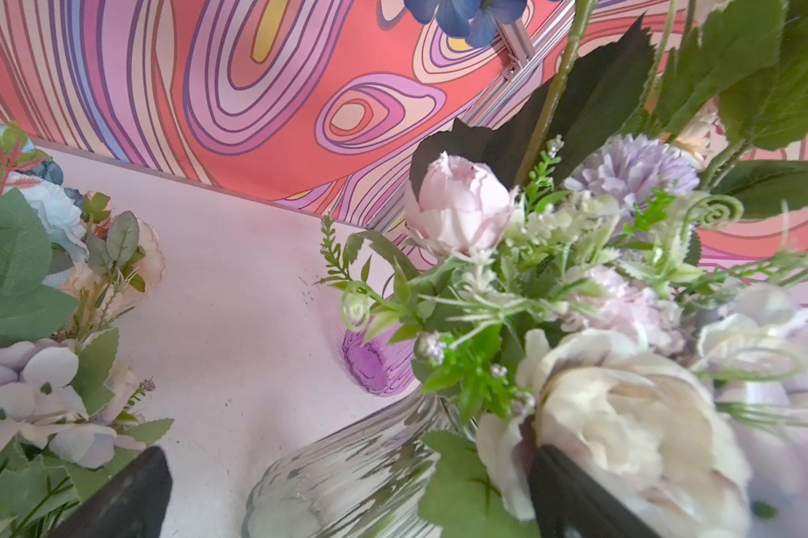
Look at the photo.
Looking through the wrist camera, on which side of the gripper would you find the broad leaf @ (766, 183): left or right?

right

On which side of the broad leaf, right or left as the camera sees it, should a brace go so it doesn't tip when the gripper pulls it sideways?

left

